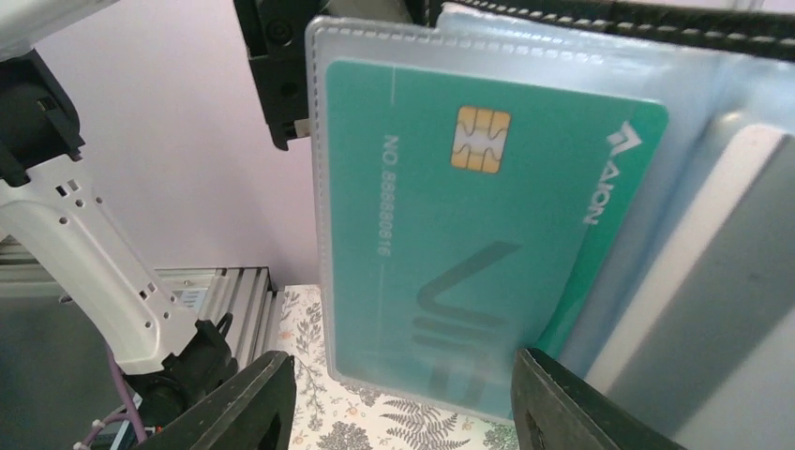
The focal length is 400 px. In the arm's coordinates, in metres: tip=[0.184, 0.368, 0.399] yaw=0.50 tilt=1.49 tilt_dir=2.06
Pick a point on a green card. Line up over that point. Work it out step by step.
Green card: at (468, 158)
Where the gripper would land: below the picture
Error right in the picture ≈ 0.008 m
Error up in the picture ≈ 0.010 m
Picture right, in the arm's axes = (cos(yaw), sin(yaw)) = (cos(0.50), sin(0.50)) = (0.878, 0.479)
Picture up, in the arm's axes = (-sin(yaw), cos(yaw)) = (-0.479, 0.878)
Move = error right × picture right + error up × picture up = 0.008 × (0.878, 0.479) + 0.010 × (-0.479, 0.878) = (0.002, 0.013) m
Goal = tip + move = (0.184, 0.368) + (0.002, 0.013) = (0.186, 0.381) m
Distance to move = √(0.002² + 0.013²) = 0.013 m
Lined up before moving (within 0.02 m)? 0.013 < 0.02, so yes
